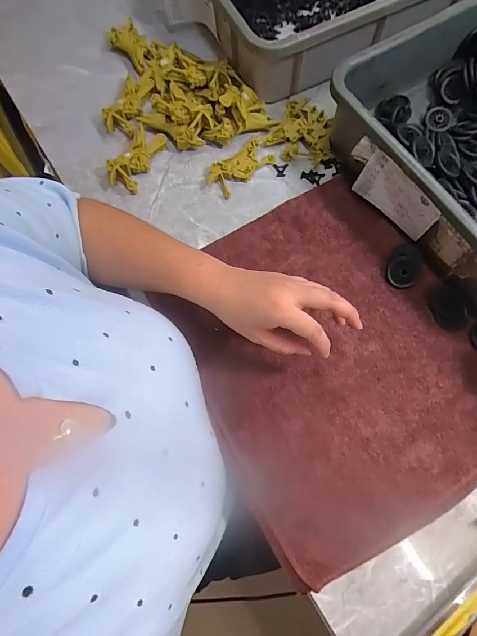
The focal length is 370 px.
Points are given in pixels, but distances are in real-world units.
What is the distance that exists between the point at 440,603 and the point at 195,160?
592 millimetres

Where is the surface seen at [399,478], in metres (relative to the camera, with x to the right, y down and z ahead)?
(0.169, 0.168, 0.386)

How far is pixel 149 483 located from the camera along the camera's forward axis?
260 millimetres

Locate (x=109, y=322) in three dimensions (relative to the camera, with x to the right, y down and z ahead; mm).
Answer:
(-104, 3, 298)

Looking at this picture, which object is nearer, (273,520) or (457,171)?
(273,520)

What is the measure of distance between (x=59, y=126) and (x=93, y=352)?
1.503 feet

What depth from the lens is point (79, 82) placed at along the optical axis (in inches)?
23.02

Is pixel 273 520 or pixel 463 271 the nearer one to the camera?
pixel 273 520

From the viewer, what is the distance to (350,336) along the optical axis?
0.438 meters

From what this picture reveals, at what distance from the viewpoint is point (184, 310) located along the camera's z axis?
44.4cm

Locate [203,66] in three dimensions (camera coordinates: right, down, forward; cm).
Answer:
(-5.1, -36.8, 53.8)

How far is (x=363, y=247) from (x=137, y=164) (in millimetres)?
330

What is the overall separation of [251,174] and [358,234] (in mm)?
170

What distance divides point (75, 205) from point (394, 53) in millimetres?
437

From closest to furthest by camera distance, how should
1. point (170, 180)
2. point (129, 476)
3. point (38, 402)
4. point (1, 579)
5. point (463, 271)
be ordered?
point (1, 579) → point (38, 402) → point (129, 476) → point (463, 271) → point (170, 180)

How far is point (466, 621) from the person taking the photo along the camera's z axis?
0.335 meters

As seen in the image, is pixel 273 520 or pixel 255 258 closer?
pixel 273 520

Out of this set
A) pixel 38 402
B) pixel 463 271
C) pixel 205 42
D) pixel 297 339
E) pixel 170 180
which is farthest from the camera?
pixel 205 42

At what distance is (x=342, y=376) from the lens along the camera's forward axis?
1.380ft

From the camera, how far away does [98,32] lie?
636mm

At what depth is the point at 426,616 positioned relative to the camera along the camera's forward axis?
1.135 ft

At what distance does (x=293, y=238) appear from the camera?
1.569 feet

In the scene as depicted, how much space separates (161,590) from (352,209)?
45.5cm
